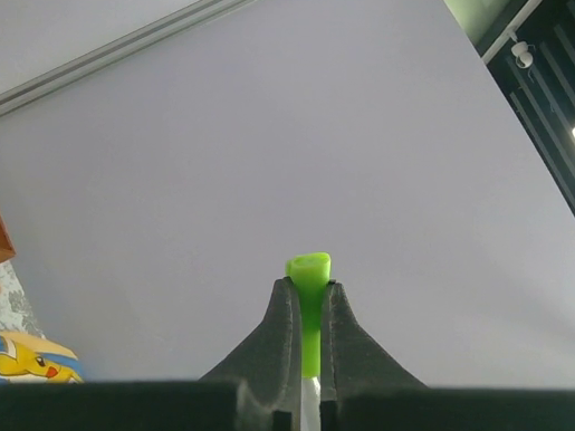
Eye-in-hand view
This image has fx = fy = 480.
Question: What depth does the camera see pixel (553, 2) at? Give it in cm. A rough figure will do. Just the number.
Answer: 223

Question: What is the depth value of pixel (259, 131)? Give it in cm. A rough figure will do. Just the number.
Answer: 93

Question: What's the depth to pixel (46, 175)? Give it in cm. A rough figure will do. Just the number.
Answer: 92

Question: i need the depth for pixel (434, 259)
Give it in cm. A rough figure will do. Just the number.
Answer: 88

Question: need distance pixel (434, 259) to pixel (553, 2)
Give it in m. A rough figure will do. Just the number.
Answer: 2.01

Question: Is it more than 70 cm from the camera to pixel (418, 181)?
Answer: Yes

